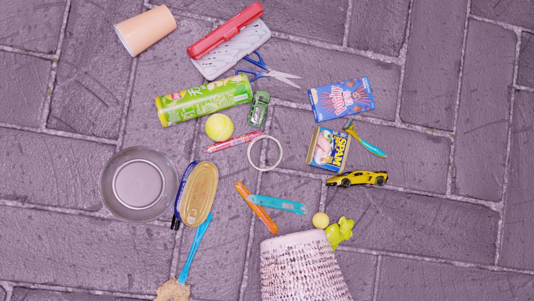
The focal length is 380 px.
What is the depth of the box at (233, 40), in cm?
89.8
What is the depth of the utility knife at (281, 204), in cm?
91.3
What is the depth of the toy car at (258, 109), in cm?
91.9
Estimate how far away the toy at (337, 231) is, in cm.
92.7
